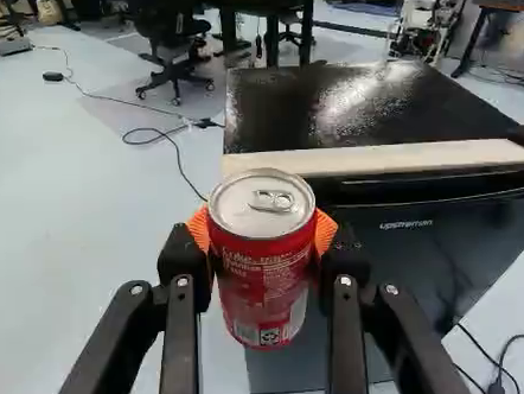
### The red drink can at (263, 275), length end to end? In centimeters, please. Just the number.
10.8

### Width of the red drink can at (263, 275) please. In centimeters, please. Just the number.
4.4

### I'd like the distance from the camera to the red drink can at (263, 275). In centimeters, please. Just the number.
13.9

